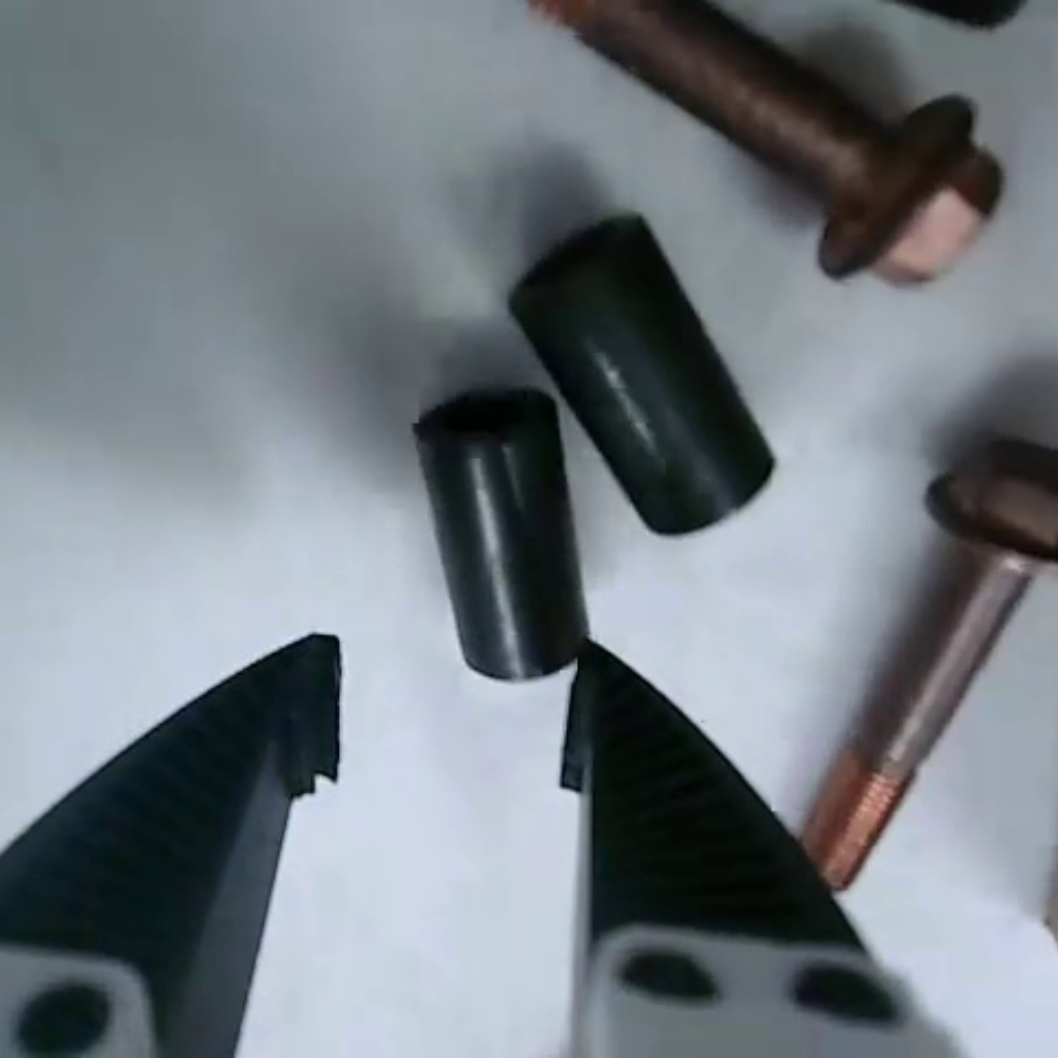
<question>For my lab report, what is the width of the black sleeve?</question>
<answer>1.8cm</answer>
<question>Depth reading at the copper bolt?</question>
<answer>10.4cm</answer>
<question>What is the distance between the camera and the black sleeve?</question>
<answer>12.1cm</answer>
